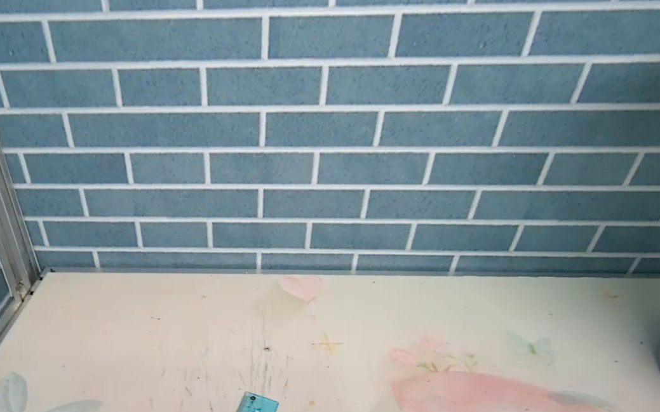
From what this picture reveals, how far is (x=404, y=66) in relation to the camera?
47.9 centimetres

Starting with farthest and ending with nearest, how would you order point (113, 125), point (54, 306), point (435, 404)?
1. point (113, 125)
2. point (54, 306)
3. point (435, 404)

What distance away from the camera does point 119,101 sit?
0.441 meters

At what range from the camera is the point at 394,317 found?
0.466 m

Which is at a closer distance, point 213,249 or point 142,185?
point 142,185

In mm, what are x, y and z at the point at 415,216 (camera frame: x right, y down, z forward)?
(95, 17, 556)

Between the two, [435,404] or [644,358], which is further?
[644,358]

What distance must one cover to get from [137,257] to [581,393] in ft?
1.581

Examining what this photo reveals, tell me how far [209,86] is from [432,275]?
1.072 ft

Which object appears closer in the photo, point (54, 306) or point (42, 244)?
point (54, 306)

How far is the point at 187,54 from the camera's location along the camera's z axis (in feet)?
1.434

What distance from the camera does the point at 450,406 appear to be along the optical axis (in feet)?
1.211

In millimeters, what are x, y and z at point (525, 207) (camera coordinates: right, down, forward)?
(220, 9, 578)

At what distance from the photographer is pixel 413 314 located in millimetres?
473

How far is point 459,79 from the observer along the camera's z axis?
1.631 ft

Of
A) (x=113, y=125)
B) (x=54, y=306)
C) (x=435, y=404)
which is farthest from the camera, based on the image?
(x=113, y=125)

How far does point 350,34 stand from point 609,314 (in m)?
0.383

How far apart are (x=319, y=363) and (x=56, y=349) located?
0.835ft

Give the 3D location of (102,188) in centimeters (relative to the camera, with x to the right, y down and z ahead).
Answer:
(-27.1, -2.2, 47.4)

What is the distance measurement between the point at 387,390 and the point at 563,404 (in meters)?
0.144

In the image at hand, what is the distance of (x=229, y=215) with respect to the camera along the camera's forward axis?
20.17 inches

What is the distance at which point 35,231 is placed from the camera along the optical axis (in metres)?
0.480

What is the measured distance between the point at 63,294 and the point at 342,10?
15.74 inches
